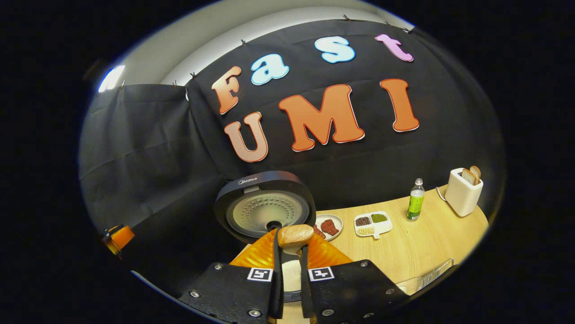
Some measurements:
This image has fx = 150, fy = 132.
In this photo, of the spot at (338, 241) and the wooden spoon at (295, 234), the one closer to the camera is the wooden spoon at (295, 234).
The actual distance between the wooden spoon at (295, 234) and the rice cooker at (263, 211) is close to 236 mm.
Seen from the camera, the spot at (187, 105) lies at a depth of 833 mm.
The range from the camera to the spot at (395, 156) is 565 mm.
Measured from the camera, the rice cooker at (263, 211) is 326 mm away.
Checking the spot at (260, 62) against the spot at (407, 149), the one with less depth is the spot at (407, 149).
